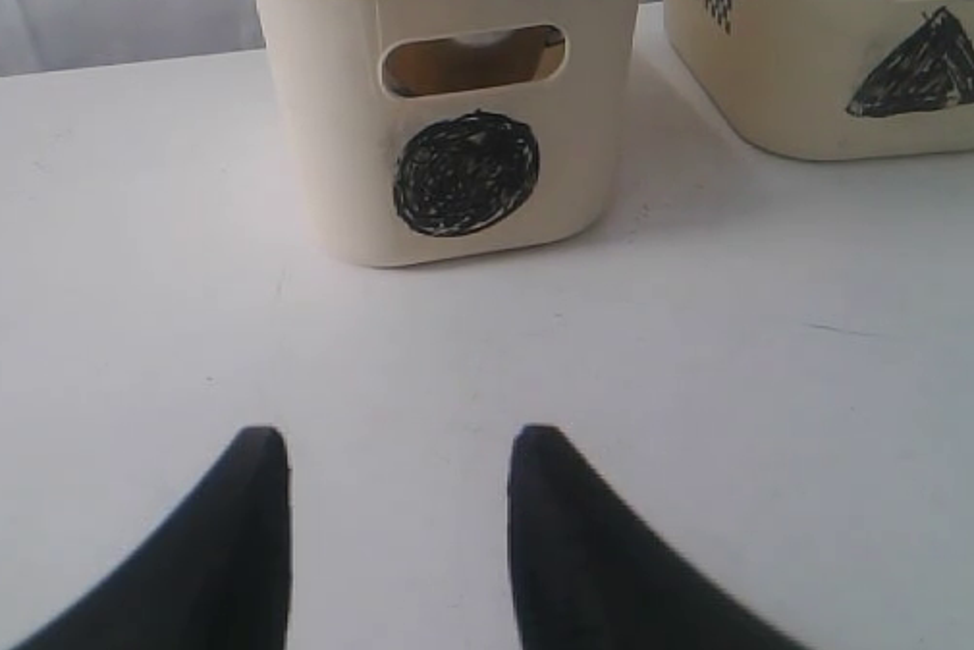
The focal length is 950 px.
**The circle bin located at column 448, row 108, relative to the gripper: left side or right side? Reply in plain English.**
Looks like right.

